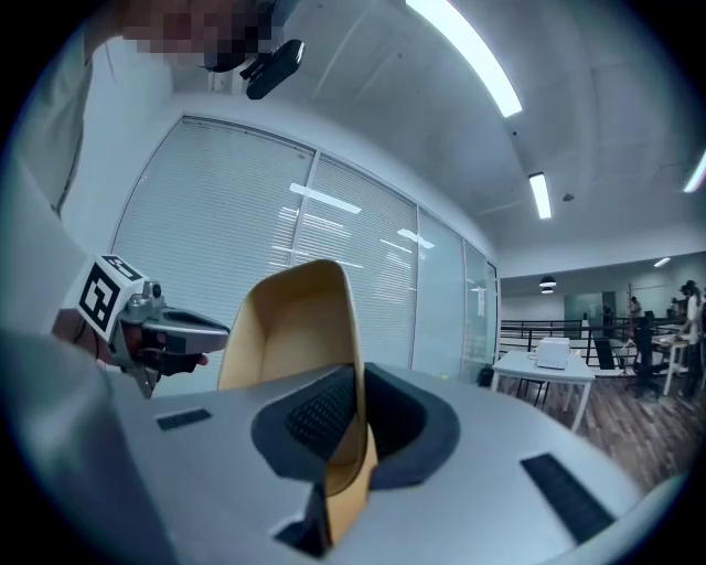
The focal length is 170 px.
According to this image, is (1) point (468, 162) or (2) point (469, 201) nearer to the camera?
(1) point (468, 162)

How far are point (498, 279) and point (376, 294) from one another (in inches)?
140.56

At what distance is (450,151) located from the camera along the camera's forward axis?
1.89 meters

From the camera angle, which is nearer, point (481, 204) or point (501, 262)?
point (481, 204)

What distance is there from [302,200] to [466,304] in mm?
2311

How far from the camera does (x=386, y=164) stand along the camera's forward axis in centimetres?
145.2

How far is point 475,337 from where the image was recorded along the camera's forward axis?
2.23m

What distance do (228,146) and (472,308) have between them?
321.1 cm

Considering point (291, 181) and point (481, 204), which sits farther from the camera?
point (481, 204)

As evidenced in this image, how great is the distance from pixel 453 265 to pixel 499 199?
2.19m

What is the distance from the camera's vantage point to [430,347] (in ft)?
5.11

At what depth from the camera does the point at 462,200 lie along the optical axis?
2.36m

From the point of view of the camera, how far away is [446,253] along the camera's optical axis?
1846 mm

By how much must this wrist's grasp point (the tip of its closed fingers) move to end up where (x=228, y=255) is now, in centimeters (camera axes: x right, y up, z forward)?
(-66.7, 18.8, 65.2)

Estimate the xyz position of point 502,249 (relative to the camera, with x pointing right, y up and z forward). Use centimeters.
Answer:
(336.9, 70.9, 306.0)

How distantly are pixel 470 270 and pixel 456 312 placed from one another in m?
0.79

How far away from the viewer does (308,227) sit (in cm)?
100.1

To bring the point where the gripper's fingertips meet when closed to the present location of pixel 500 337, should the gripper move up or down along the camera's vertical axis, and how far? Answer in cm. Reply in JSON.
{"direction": "down", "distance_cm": 132.7}

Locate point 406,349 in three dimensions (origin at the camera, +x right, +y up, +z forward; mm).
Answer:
(447, -599, 1366)

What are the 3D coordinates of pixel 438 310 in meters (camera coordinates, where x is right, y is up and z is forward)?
(0.887, -0.319, 1.660)

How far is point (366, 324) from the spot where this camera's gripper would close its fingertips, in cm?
109.8

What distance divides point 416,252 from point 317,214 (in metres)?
0.98

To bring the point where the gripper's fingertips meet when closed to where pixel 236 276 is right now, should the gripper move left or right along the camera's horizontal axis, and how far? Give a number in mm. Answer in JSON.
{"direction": "left", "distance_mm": 622}

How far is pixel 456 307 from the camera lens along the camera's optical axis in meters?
1.89

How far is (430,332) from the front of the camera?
5.135 ft

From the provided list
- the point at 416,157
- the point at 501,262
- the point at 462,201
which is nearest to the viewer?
the point at 416,157

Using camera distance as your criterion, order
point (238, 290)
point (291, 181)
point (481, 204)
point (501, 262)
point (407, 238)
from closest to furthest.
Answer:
point (238, 290)
point (291, 181)
point (407, 238)
point (481, 204)
point (501, 262)
